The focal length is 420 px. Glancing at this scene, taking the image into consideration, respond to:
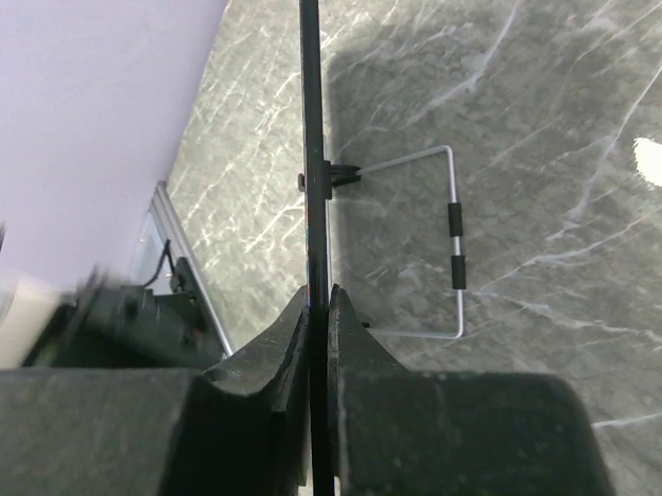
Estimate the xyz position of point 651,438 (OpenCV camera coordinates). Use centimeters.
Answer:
(17.9, 10.6, 22.8)

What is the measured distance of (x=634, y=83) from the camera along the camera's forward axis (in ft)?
0.776

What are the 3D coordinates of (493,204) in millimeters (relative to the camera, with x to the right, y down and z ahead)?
(119, -32, 301)

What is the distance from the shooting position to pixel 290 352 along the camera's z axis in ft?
0.288

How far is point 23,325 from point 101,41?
23.76 inches

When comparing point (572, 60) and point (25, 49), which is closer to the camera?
point (572, 60)

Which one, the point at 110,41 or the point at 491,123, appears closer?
the point at 491,123

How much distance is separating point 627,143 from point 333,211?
261 millimetres

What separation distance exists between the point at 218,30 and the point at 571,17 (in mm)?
545

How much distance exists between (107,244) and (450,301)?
30.28 inches

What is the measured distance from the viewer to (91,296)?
6.87 inches

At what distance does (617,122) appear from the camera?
24.3 cm

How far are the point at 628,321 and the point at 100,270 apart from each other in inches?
36.83

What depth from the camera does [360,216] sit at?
40.4 centimetres

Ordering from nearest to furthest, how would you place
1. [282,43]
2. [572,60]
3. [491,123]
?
[572,60] → [491,123] → [282,43]

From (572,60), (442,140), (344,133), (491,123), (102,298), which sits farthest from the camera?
(344,133)

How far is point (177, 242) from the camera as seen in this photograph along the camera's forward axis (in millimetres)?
739

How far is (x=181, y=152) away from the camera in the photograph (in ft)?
2.438

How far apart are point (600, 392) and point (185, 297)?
0.567 m

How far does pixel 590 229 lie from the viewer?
253 mm

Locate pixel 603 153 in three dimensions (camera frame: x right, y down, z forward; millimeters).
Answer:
(166, -58, 248)

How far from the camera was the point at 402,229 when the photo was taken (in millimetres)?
364

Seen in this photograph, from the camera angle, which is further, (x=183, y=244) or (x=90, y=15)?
(x=183, y=244)
